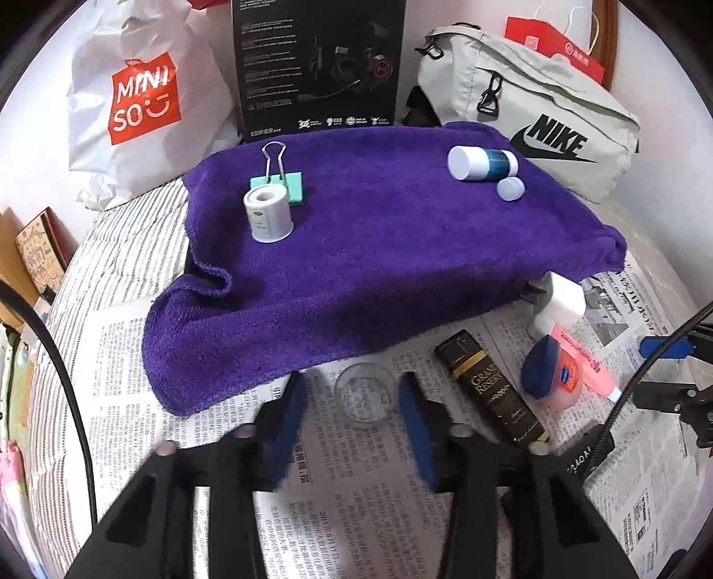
Operator: As seen in the photo, which lies farther from the camera: the spot at pixel (521, 300) or the spot at pixel (417, 215)?
[a] the spot at pixel (521, 300) [b] the spot at pixel (417, 215)
Robot: [b]
Operator: What's the camera's distance to the spot at pixel (348, 344)?
[a] 13 centimetres [b] 49 centimetres [c] 25 centimetres [d] 98 centimetres
Robot: [a]
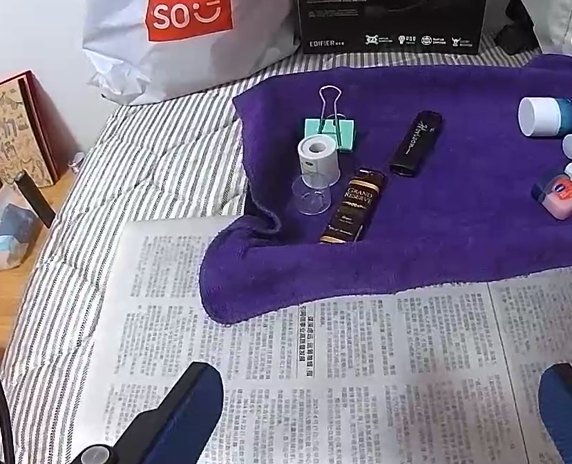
Operator: As seen in the photo, which lies farther from the camera: the spot at pixel (308, 229) or the spot at pixel (416, 297)?
[a] the spot at pixel (416, 297) [b] the spot at pixel (308, 229)
Robot: [b]
Operator: What's the camera's distance to the spot at pixel (112, 24)?
[a] 145 centimetres [b] 20 centimetres [c] 38 centimetres [d] 74 centimetres
Robot: [c]
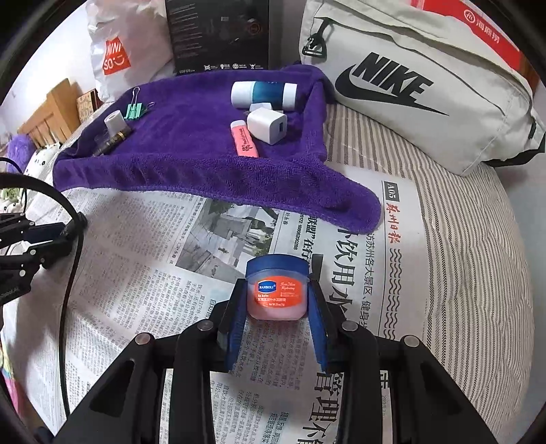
Operator: As seen in the photo, which lies farther from the camera: the spot at pixel (192, 202) or the spot at pixel (335, 341)?
[a] the spot at pixel (335, 341) [b] the spot at pixel (192, 202)
Robot: [b]
Operator: What's the camera's distance to the spot at pixel (300, 111)?
[a] 52 centimetres [b] 22 centimetres [c] 34 centimetres
Robot: [b]
